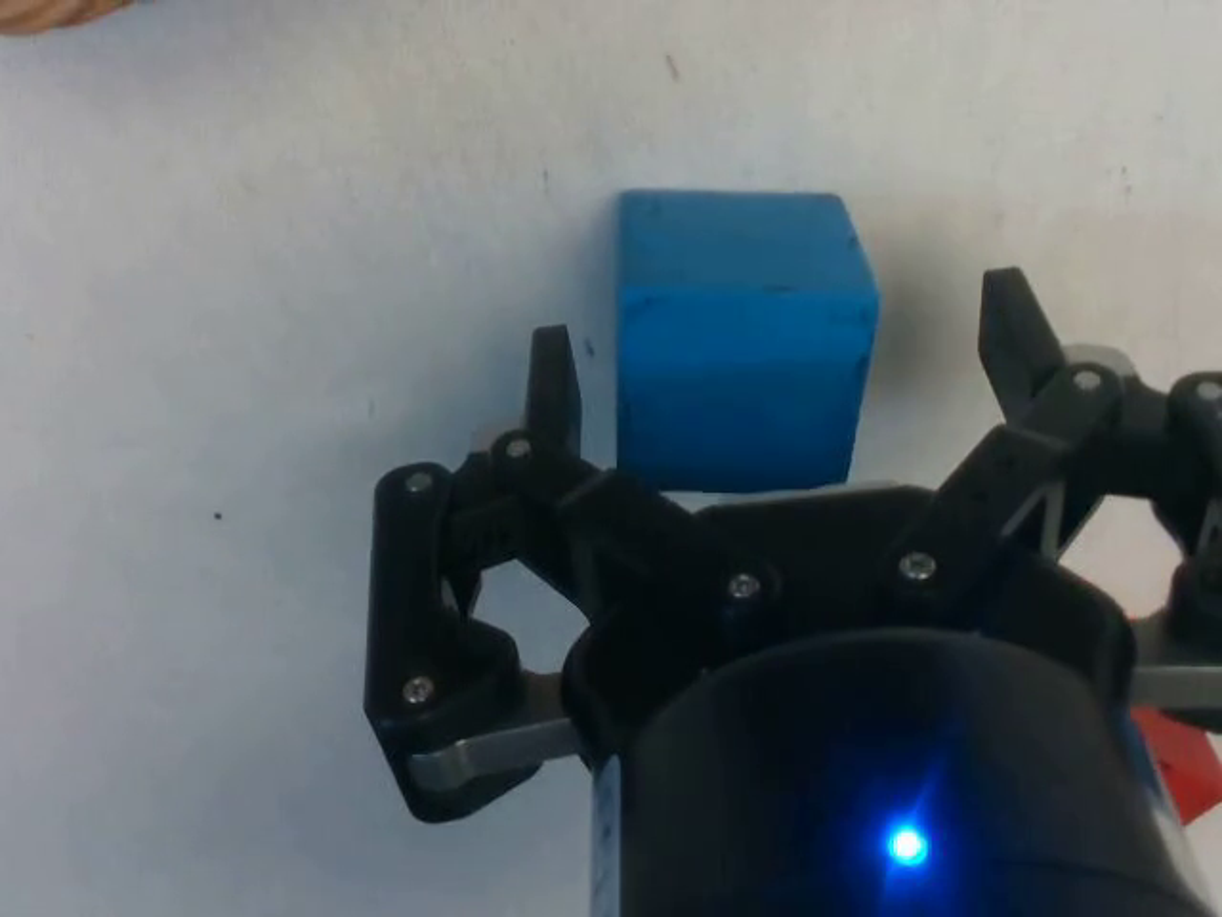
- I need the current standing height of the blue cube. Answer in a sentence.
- I'd say 5.0 cm.
